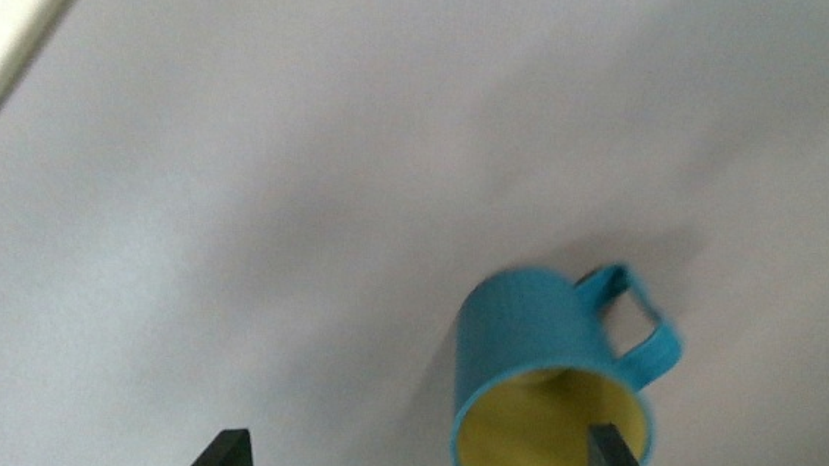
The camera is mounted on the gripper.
> Looking at this photo, what's the depth of the teal cup located at (551, 378)? Tell me briefly.
Estimated at 0.307 m.
> For the teal cup located at (551, 378), what's the left/right correction for the gripper? Tell me briefly.
0.062 m right.
